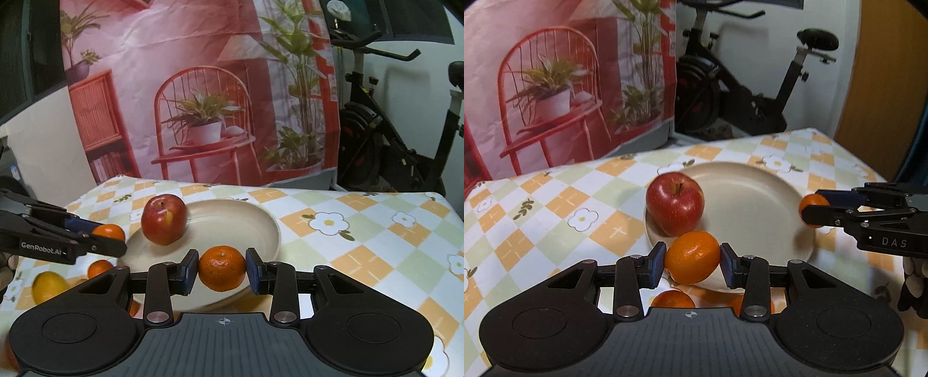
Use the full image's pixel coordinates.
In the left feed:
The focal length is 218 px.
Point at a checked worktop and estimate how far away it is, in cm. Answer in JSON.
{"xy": [362, 246], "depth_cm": 21.4}
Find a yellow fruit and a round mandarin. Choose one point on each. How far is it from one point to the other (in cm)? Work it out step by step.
Yellow fruit: pixel (48, 286), depth: about 17.1 cm
Round mandarin: pixel (222, 267), depth: about 12.7 cm
Offset in the image plane: about 20.3 cm
Depth offset = 17.1 - 12.7 = 4.4 cm
Distance = sqrt(offset in the image plane^2 + depth offset^2) = sqrt(20.3^2 + 4.4^2) = 20.8 cm
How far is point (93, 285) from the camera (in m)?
0.070
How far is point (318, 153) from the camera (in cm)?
104.8
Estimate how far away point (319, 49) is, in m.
0.798
